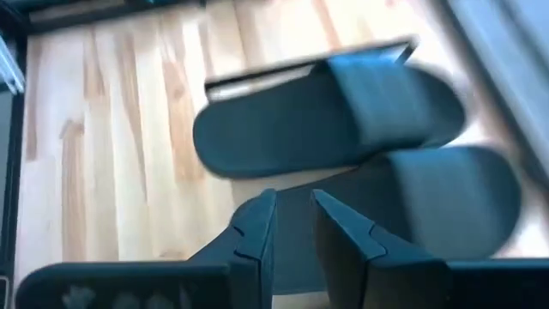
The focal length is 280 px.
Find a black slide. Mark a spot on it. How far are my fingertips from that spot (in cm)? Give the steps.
Where the fingertips would meet: pixel (300, 201), depth ≈ 10.9 cm
Black slide: pixel (369, 106), depth ≈ 20.8 cm
Ahead = object depth - fingertip depth = 20.8 - 10.9 = 9.9 cm
Right of the fingertips ≈ 6.0 cm
Down from the fingertips ≈ -5.3 cm
Total distance = sqrt(ahead^2 + right^2 + down^2) = sqrt(9.9^2 + 6.0^2 + (-5.3)^2) = 12.7 cm
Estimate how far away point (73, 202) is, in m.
0.40
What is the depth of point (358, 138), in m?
0.22
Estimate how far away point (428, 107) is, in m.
0.22
